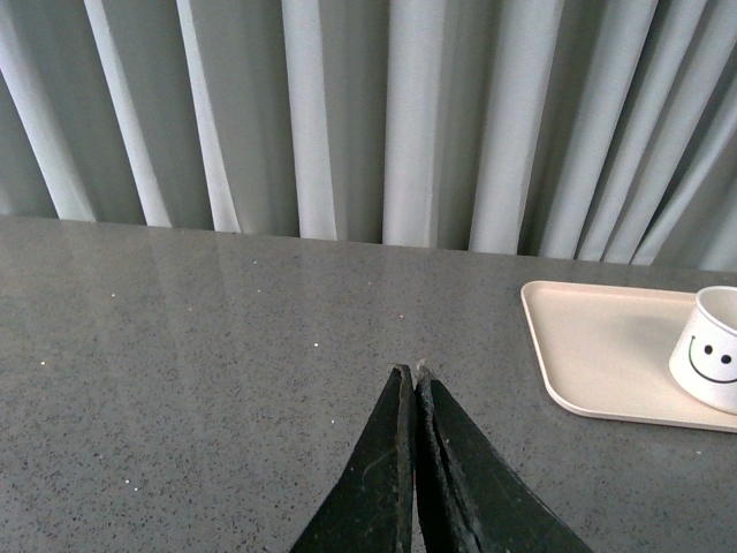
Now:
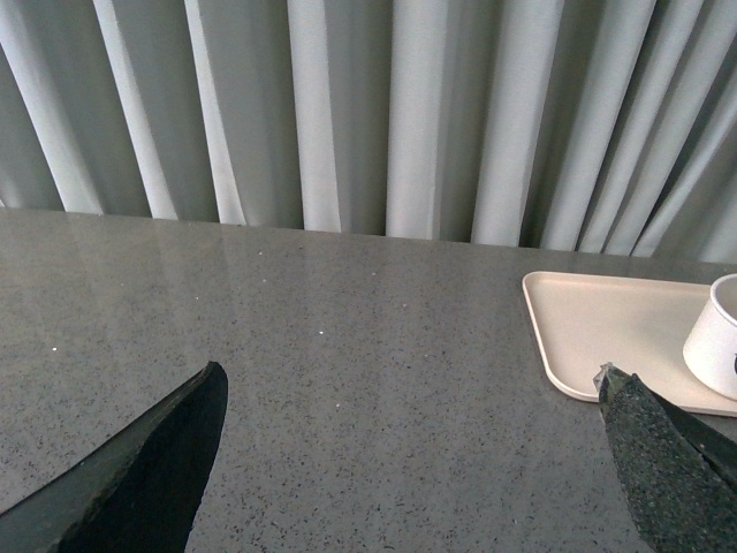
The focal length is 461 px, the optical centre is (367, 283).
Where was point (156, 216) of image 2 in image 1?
[149, 223]
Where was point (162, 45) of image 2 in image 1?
[155, 51]
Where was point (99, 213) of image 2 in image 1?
[92, 221]
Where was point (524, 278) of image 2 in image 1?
[523, 287]
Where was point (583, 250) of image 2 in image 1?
[582, 258]
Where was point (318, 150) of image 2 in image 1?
[313, 157]
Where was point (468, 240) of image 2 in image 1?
[465, 248]
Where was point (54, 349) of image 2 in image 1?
[42, 363]
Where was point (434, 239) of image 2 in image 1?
[432, 247]
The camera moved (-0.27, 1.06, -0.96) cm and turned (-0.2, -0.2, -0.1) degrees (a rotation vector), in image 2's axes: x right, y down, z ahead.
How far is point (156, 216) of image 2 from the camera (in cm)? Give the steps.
In image 1: (149, 223)
Lens distortion: small
With the camera's turn undone = (149, 223) rotated by (0.2, 0.2, 0.1) degrees = (151, 221)
Parallax in x = 151 - 156 = -5 px, too small to triangulate
Estimated depth ≈ 74.8 cm
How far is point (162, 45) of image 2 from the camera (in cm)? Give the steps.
In image 1: (155, 51)
Lens distortion: small
With the camera's turn undone = (155, 51) rotated by (0.2, 0.2, 0.1) degrees = (157, 49)
Parallax in x = 157 - 162 = -5 px, too small to triangulate
Estimated depth ≈ 60.4 cm
